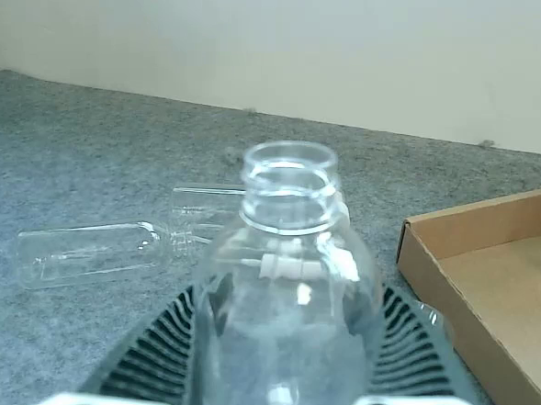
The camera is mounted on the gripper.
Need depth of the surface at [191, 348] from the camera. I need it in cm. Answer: 11.1 cm
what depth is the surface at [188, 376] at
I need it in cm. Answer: 10.4 cm
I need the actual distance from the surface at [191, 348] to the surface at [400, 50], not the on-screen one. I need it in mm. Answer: 386 mm
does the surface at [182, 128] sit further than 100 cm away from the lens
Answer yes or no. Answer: no
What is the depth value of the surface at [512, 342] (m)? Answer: 0.236 m
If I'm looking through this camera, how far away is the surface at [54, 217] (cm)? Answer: 35.9 cm
